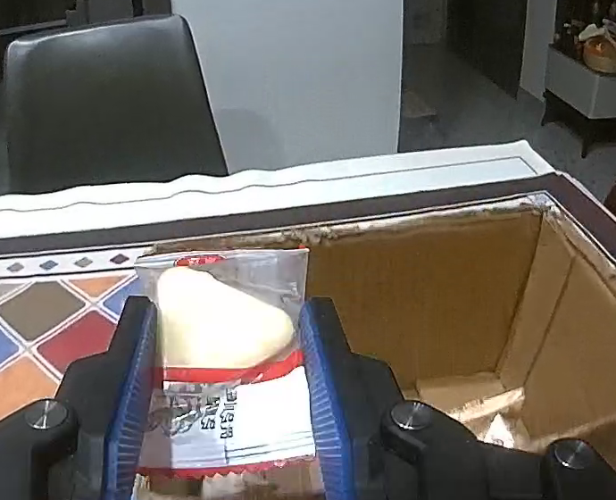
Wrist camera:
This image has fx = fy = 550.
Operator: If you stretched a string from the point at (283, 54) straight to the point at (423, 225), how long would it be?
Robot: I'd say 114.7cm.
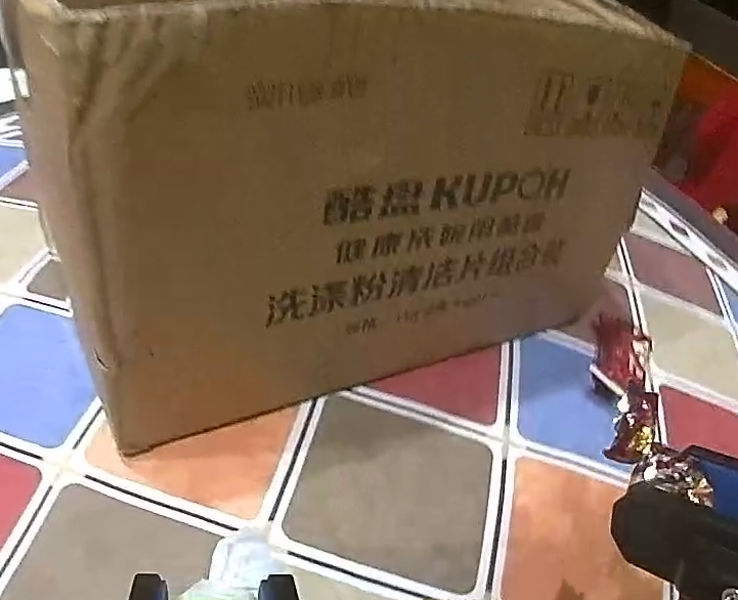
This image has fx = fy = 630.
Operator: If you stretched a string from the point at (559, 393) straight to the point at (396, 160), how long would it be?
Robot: I'd say 14.2cm.
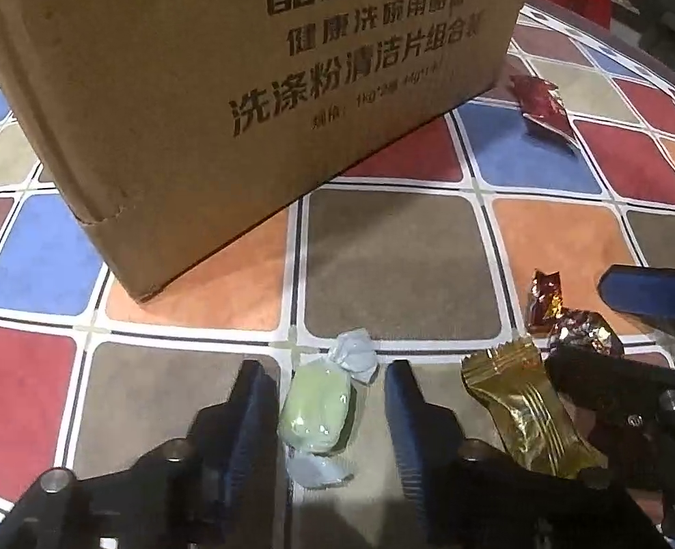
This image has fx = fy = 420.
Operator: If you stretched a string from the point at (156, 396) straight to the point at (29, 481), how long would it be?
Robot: I'd say 6.0cm.
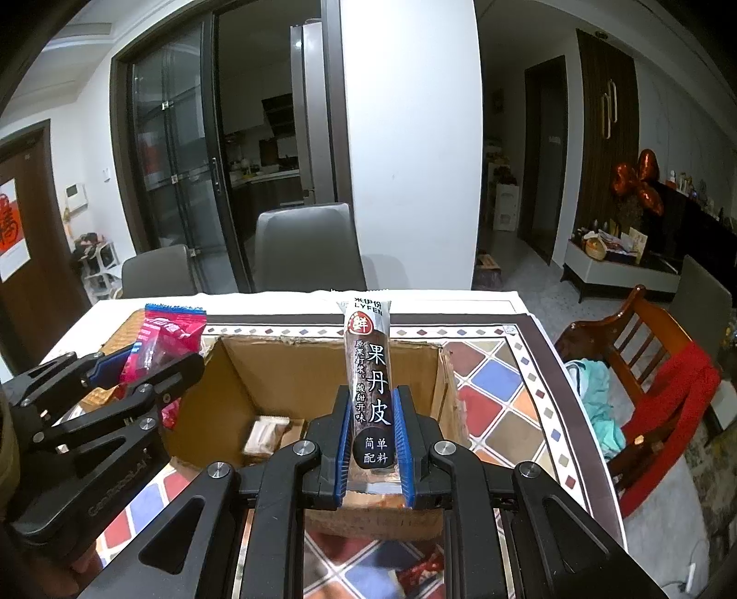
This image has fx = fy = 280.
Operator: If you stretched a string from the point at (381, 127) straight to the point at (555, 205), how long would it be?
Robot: I'd say 207.5cm.
